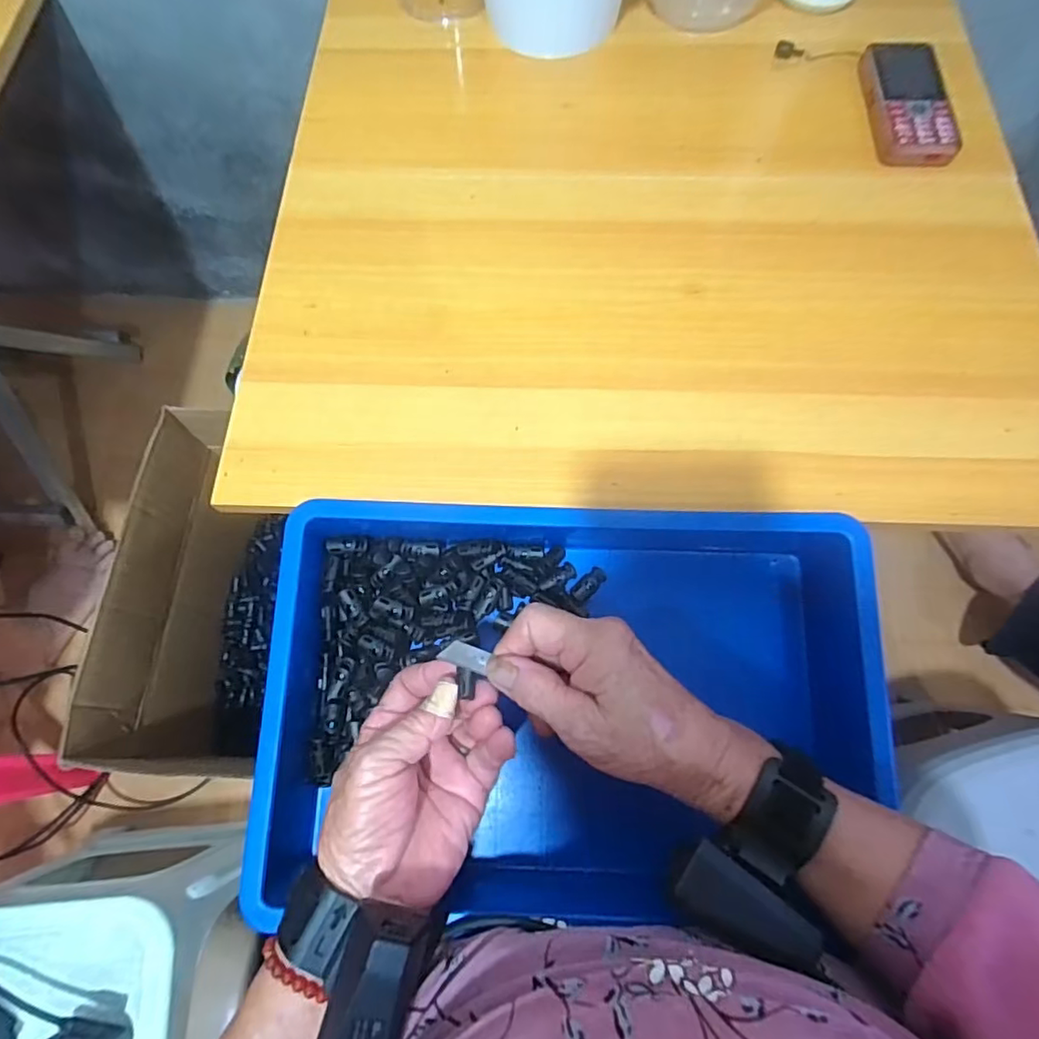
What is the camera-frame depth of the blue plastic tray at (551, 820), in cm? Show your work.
Edges: (258, 729), (893, 729)
Physical size across the line of sight ≈ 41.3 cm
Size in the image = 893 - 258 = 635 px
Focal length ≈ 580 px
Depth = focal length × physical size / size in the image = 580 × 41.3 / 635 = 37.7 cm
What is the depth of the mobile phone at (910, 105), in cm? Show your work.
Edges: (895, 42), (923, 167)
Physical size across the line of sight ≈ 10.8 cm
Size in the image = √((923 - 895)² + (167 - 42)²) = 128 px
Depth = focal length × physical size / size in the image = 580 × 10.8 / 128 = 48.9 cm
